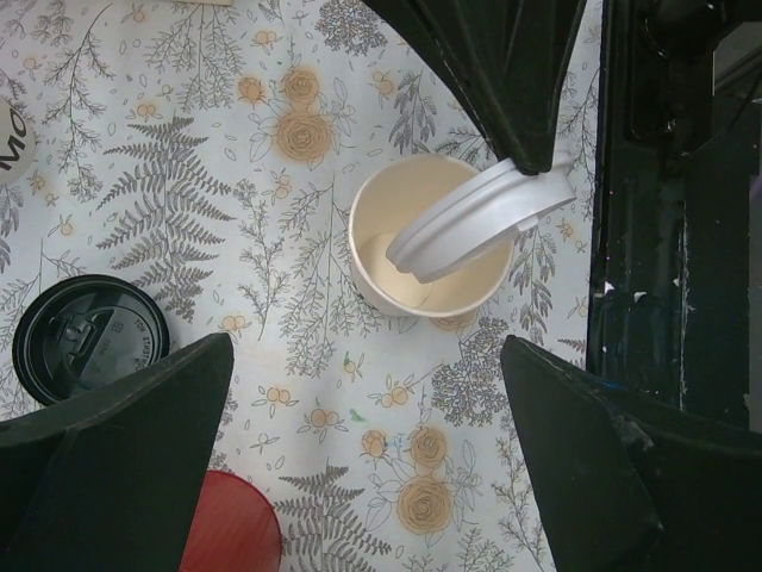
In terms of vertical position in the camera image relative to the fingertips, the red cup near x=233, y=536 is further down.
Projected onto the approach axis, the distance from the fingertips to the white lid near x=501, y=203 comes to 53 mm.
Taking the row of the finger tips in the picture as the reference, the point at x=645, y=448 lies below it.
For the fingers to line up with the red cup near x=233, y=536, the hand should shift 74 mm left.
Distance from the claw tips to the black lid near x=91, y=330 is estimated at 255 mm.
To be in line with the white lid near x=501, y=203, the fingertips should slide 49 mm right.
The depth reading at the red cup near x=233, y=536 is 254 mm.
